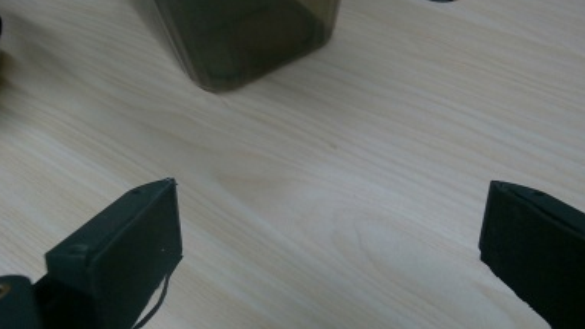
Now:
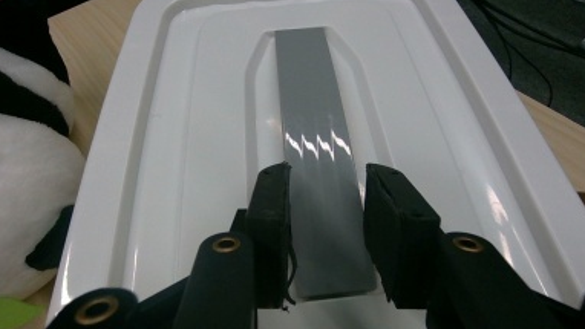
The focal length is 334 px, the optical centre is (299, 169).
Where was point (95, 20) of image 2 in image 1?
out of view
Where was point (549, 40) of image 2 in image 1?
out of view
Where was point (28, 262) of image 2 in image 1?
out of view
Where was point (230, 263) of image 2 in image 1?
on the gripper
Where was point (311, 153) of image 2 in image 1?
out of view
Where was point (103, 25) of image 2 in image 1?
out of view
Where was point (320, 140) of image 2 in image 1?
out of view
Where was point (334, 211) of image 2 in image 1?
out of view
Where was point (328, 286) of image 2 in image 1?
out of view
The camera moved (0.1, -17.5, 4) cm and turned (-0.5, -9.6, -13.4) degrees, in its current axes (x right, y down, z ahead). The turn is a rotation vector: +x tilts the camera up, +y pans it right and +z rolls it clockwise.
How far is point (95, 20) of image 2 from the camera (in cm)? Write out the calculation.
Same point in image 1: out of view, so can't triangulate
Estimated depth ≈ 38.9 cm
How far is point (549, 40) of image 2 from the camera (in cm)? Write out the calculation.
Same point in image 1: out of view, so can't triangulate
Estimated depth ≈ 131.2 cm
